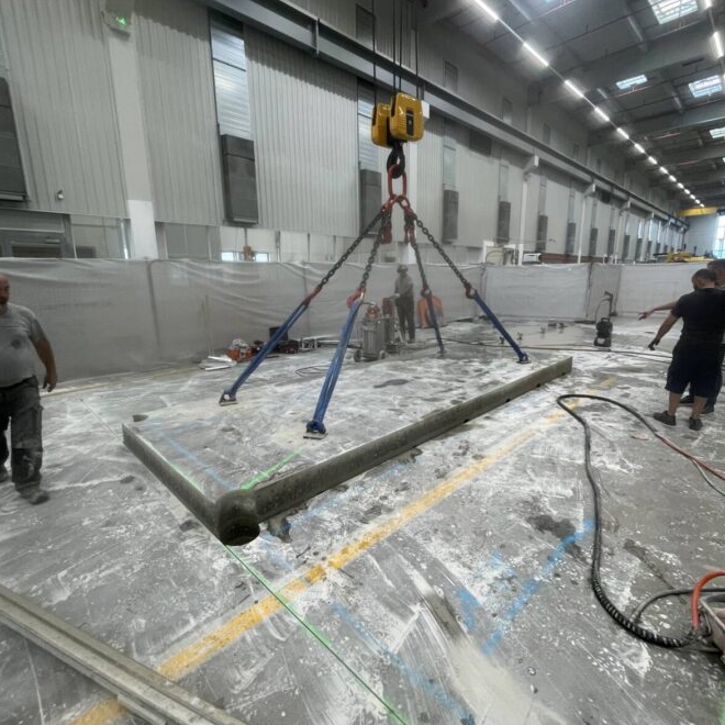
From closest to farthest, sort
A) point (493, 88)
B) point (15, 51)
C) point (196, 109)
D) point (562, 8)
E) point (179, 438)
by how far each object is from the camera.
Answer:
1. point (179, 438)
2. point (15, 51)
3. point (196, 109)
4. point (562, 8)
5. point (493, 88)

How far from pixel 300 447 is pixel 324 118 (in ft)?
32.9

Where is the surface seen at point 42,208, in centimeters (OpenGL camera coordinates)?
(-540, 261, -630)

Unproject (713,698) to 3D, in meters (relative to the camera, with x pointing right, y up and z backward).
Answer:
(1.29, -1.23, -1.36)

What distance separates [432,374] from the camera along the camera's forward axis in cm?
503

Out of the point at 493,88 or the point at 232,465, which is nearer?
the point at 232,465

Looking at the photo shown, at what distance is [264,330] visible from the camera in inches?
313

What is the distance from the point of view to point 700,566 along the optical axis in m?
1.97

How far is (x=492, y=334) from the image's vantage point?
9.72 metres

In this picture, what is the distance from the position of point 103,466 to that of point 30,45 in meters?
7.40

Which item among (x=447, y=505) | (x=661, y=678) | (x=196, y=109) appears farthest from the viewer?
(x=196, y=109)

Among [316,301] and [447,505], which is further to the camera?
[316,301]

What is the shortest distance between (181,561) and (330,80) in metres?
11.5

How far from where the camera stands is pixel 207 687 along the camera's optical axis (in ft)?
4.66

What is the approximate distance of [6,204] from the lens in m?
6.01

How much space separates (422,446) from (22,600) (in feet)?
8.86

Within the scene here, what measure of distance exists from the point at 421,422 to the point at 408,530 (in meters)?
1.21

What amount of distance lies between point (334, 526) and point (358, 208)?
10.4 meters

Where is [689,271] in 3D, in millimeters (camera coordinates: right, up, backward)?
(9980, 2771, -11250)

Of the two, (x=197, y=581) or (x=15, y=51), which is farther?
(x=15, y=51)

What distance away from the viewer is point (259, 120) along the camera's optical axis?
28.5 ft

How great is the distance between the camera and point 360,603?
1.76 meters

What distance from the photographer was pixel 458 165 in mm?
13774
